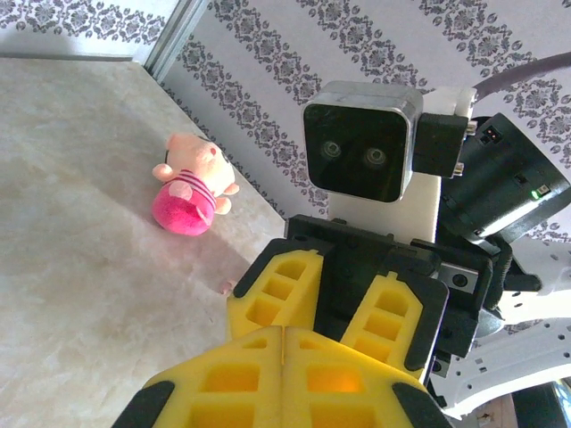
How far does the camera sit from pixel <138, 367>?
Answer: Pixel <138, 367> sits about 37.4 centimeters away.
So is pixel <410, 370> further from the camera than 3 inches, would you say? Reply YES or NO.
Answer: YES
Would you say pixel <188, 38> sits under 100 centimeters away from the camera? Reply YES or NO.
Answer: YES
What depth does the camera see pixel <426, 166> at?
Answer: About 13.7 centimeters.
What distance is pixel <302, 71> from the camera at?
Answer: 70.4 centimeters, roughly.
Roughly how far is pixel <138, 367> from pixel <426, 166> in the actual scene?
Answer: ~36.4 centimeters
